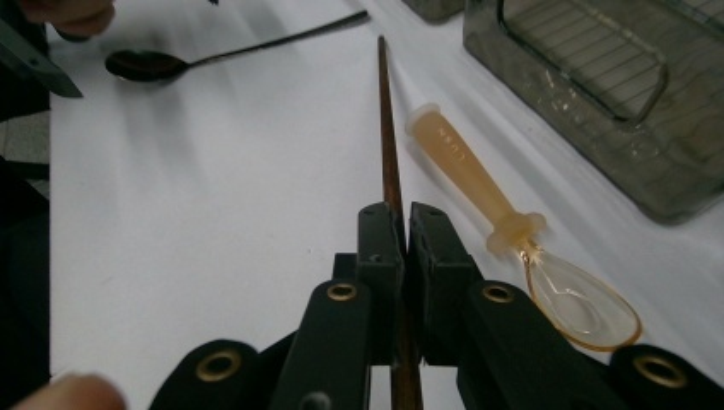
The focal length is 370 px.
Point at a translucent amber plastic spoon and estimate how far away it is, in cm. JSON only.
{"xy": [589, 311], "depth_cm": 13.9}
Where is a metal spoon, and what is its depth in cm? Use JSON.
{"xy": [142, 65], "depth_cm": 25.6}
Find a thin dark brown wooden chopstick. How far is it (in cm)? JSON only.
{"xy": [403, 369], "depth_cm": 8.0}
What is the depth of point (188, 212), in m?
0.202
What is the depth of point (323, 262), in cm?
17.2
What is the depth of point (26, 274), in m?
0.285
